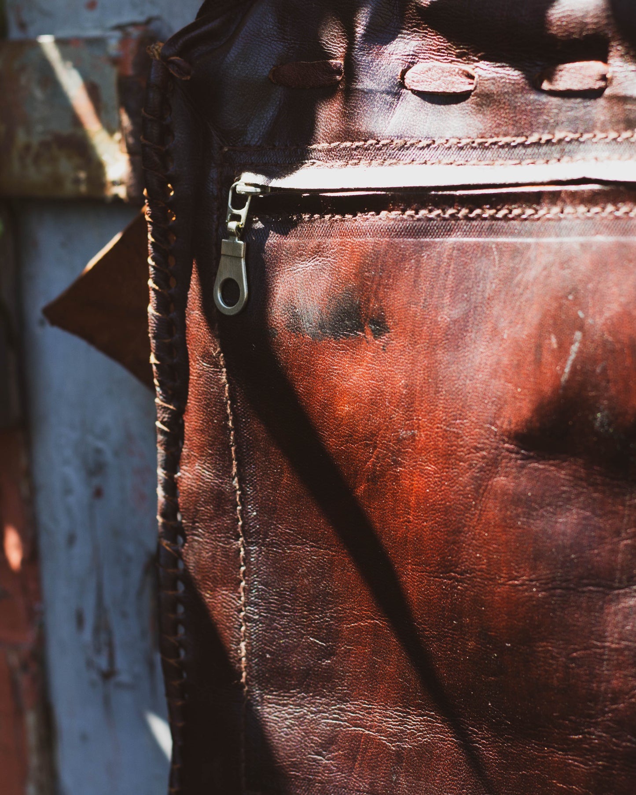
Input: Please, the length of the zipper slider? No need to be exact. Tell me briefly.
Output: It's about 37 millimeters long.
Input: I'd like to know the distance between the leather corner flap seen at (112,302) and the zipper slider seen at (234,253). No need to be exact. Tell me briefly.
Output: I'd say 72 millimeters.
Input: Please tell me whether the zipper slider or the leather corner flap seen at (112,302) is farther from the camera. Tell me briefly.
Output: The leather corner flap, I'd say.
